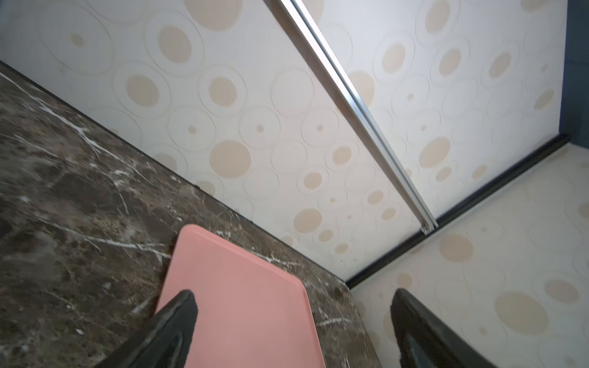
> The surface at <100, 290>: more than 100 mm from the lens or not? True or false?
true
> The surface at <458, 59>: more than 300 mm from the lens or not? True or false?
true
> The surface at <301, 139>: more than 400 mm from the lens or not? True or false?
true
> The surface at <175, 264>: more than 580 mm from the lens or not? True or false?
false
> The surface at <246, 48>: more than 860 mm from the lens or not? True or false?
false
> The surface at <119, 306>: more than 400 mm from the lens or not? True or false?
false
